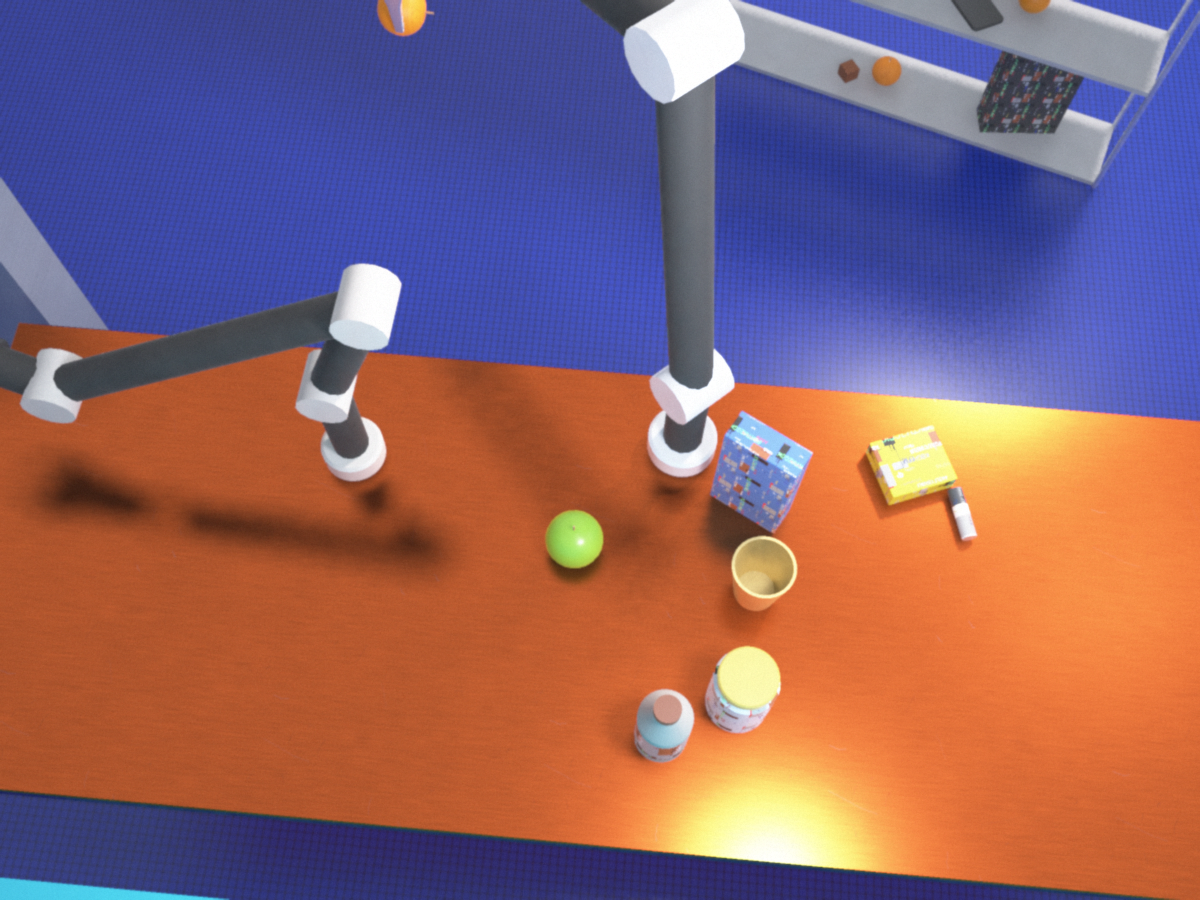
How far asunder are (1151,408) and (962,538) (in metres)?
1.04

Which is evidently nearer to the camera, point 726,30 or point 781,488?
point 726,30

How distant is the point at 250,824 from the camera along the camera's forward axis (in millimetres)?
1988

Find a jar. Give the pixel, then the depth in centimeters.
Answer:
(742, 689), 129.7 centimeters

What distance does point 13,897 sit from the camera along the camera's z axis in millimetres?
856

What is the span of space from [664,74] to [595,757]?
0.78 m

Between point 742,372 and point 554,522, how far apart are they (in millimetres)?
979

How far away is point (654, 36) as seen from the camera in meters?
0.94

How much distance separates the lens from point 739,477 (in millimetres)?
1429

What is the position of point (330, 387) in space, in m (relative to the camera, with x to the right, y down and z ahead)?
(-0.291, -0.068, 1.321)

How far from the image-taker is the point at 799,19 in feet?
8.89

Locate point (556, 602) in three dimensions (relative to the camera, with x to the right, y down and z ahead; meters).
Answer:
(-0.052, 0.182, 1.463)

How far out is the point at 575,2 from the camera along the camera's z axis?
107.16 inches

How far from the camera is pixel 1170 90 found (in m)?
2.64

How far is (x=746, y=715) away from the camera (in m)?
1.31

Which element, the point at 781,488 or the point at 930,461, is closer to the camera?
the point at 781,488

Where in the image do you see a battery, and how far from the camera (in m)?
(962, 513), 1.496 m

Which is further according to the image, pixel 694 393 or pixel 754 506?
pixel 754 506

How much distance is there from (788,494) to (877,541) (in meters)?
0.18
